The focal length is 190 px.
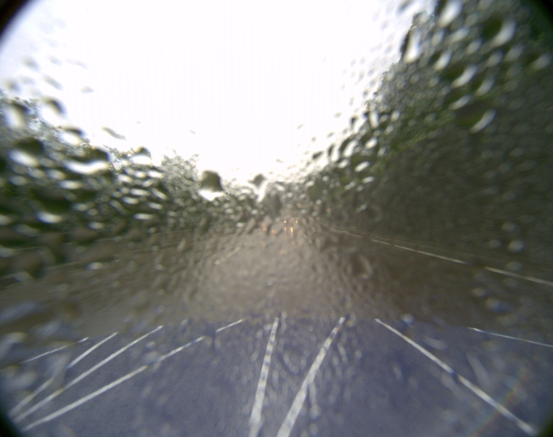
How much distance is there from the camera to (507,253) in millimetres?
6190

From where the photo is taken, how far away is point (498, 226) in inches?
262

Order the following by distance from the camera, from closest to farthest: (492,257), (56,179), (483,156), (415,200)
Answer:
(492,257), (483,156), (415,200), (56,179)

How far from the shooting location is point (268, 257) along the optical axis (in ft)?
26.2

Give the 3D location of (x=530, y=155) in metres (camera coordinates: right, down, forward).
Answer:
(8.12, -2.09, 6.25)

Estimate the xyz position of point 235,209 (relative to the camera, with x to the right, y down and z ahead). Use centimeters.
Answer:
(-802, -206, 3702)

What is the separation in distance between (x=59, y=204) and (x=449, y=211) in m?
22.8

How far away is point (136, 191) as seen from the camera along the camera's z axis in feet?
55.7

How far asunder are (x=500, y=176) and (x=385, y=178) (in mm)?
9179

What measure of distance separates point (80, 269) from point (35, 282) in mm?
1161

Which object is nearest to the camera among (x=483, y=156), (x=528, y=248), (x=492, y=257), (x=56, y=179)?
(x=528, y=248)

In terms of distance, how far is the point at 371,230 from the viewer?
1626cm

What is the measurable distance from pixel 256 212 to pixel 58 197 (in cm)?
4252

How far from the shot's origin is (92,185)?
53.5 ft

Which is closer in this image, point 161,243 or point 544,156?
point 544,156

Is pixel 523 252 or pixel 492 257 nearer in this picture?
pixel 523 252

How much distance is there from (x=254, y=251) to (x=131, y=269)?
5034 mm

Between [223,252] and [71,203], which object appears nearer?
[223,252]

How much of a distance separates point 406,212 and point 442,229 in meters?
3.13

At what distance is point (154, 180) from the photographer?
16.4 meters

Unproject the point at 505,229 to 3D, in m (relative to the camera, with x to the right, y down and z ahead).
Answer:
(7.52, 0.28, 6.40)

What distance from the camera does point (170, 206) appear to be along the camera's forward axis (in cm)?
1772

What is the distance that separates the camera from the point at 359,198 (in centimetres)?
2127
